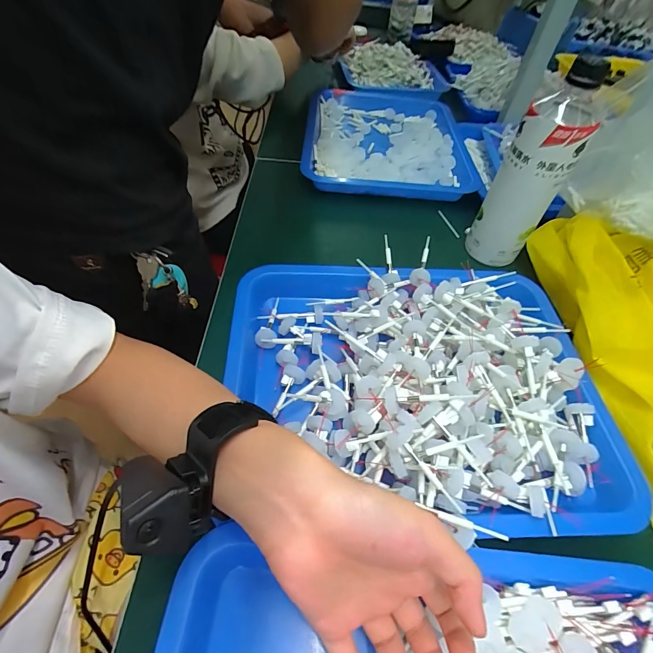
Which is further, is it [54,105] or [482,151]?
[482,151]

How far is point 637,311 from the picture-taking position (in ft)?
1.086

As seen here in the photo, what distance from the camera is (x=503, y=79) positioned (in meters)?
0.746

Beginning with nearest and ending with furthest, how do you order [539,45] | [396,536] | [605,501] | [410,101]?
[396,536] → [605,501] → [539,45] → [410,101]

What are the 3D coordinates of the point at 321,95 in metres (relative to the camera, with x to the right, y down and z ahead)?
(-0.010, -0.437, 0.693)

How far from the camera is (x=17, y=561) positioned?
300mm

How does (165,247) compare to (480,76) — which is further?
(480,76)

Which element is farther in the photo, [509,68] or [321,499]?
[509,68]

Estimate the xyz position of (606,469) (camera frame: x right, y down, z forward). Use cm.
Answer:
(22.9, 11.7, 29.9)

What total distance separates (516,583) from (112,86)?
44.4cm

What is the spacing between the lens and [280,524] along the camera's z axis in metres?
0.178

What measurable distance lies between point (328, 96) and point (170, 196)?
514 mm

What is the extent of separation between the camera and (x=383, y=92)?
74.5 cm

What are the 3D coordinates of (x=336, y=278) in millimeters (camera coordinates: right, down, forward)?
(11, -53, 403)

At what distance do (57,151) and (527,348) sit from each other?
1.308 feet

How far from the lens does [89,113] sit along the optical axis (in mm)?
267

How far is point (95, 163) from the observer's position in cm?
29.1

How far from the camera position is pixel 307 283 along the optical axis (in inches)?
15.85

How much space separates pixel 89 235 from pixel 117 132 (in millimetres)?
98

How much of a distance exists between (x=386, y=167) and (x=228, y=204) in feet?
1.267

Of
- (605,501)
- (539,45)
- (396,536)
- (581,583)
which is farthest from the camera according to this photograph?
(539,45)

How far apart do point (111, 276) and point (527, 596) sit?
44.0 cm

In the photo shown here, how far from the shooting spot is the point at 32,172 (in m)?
0.283
